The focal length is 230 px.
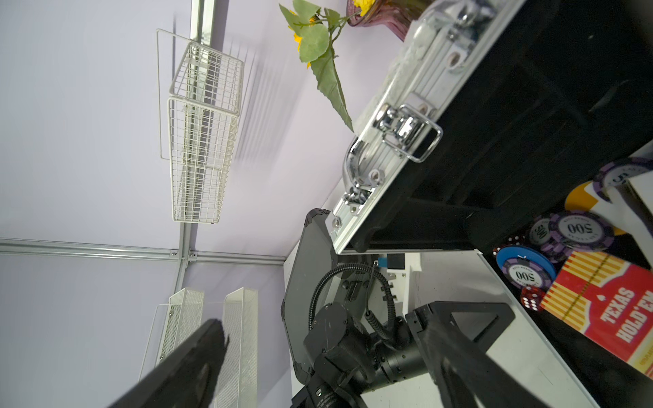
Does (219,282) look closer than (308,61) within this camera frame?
No

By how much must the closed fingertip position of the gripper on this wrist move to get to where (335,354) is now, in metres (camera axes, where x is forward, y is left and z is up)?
(0.176, -0.015, -0.120)

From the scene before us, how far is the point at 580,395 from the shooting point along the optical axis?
20.3 cm

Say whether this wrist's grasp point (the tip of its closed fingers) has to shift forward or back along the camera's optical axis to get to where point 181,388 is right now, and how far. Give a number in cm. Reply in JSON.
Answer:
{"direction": "back", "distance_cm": 2.5}

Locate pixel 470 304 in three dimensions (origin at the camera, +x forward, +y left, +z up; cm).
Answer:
(26.7, -17.3, -11.3)

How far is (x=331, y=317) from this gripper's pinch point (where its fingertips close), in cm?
22.5

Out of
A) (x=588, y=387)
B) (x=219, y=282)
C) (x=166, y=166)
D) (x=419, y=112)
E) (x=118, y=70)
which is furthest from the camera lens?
(x=219, y=282)

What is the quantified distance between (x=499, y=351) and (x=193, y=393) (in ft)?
1.03

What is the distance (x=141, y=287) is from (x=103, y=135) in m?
0.51

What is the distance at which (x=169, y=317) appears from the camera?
70.9 cm

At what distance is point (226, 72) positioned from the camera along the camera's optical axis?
16.44 inches

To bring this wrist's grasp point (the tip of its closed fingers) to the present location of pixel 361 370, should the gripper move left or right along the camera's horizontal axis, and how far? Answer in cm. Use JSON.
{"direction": "right", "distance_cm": 4.8}

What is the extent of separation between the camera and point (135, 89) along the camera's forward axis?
43.9cm

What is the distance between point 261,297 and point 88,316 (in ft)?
1.69

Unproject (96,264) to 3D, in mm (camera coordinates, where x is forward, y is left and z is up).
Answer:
(749, 744, -198)

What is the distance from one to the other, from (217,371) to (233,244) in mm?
873

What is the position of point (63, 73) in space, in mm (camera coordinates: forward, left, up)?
(404, 461, 210)

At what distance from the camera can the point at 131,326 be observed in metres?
0.71

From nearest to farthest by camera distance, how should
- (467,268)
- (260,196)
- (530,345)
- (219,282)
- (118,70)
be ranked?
(530,345) < (467,268) < (118,70) < (260,196) < (219,282)

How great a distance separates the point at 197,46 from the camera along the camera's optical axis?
1.225ft

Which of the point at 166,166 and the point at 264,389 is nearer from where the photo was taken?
the point at 166,166

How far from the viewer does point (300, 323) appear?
1.760 feet

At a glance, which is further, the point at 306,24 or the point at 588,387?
the point at 306,24

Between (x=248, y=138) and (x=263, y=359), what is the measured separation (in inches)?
28.47

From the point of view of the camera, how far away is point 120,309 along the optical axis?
0.72 m

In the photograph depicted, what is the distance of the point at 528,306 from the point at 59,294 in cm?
109.9

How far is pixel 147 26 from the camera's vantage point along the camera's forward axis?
37.2cm
